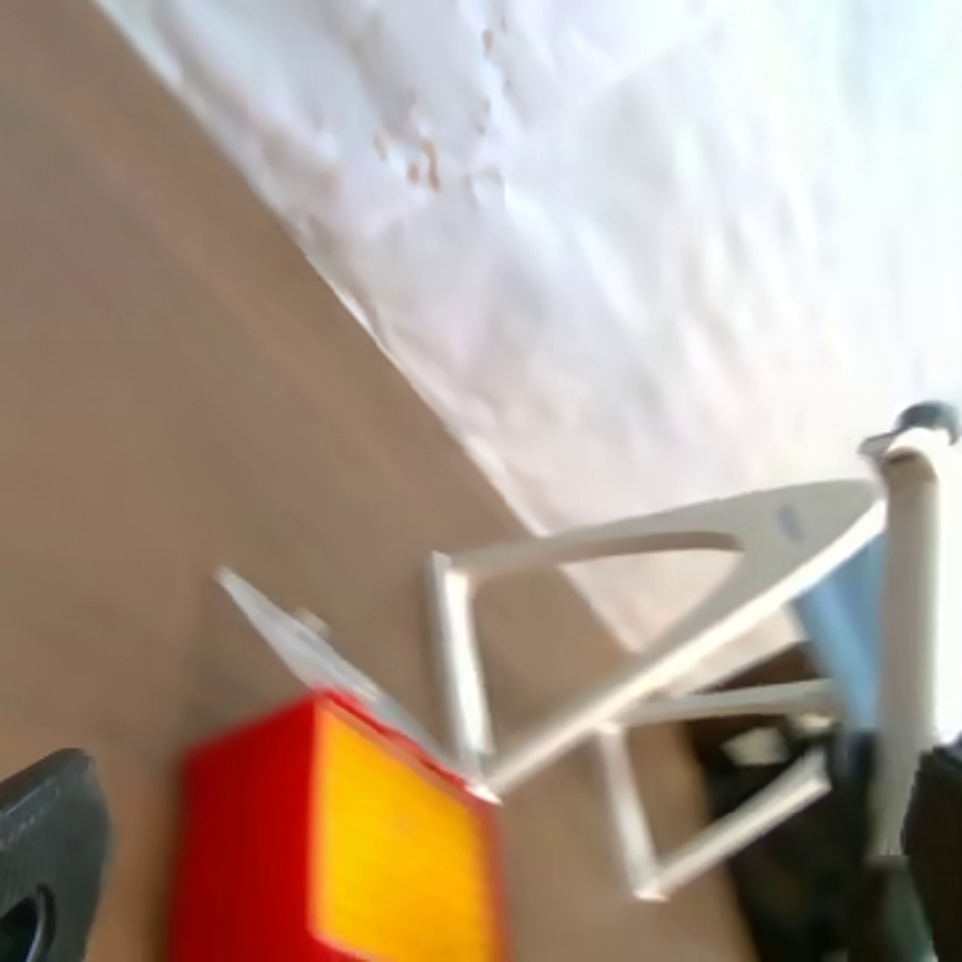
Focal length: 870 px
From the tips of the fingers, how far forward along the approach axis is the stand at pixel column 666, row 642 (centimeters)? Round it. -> 32 centimeters
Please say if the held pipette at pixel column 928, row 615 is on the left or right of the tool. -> right
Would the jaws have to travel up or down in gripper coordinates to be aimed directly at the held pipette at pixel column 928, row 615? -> down
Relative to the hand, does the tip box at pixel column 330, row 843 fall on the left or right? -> left
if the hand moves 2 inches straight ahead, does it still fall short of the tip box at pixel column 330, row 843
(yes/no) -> yes
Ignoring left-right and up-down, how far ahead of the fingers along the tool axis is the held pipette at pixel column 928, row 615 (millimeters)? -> 134 millimeters
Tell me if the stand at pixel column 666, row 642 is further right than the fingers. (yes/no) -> yes
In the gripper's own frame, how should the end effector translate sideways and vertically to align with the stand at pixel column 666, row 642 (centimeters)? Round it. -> 8 centimeters right and 22 centimeters down
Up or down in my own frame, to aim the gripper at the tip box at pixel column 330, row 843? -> down
